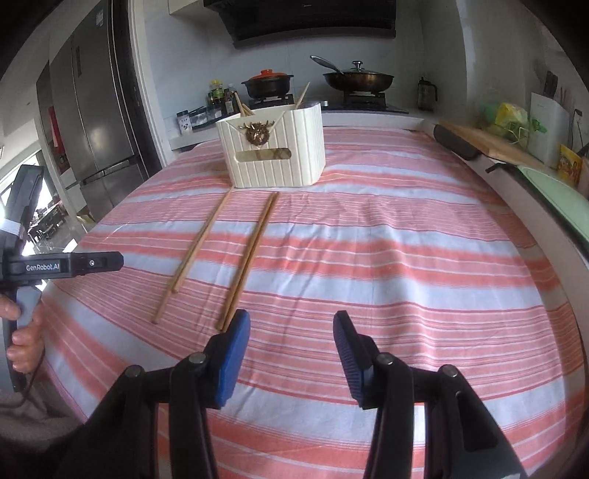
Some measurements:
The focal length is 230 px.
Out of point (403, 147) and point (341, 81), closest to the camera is point (403, 147).
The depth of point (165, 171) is 22.3 inches.
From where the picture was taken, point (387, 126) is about 24.7 inches away.
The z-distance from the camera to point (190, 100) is 34.3 inches.
